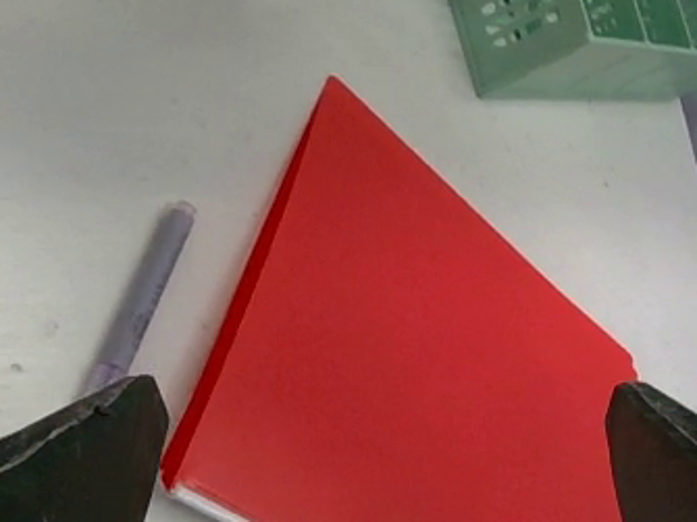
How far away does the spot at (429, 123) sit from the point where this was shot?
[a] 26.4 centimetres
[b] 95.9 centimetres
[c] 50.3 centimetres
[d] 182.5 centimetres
[c] 50.3 centimetres
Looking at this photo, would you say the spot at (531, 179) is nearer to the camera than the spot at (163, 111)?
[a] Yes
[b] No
[b] No
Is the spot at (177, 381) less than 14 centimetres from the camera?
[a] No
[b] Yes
[a] No
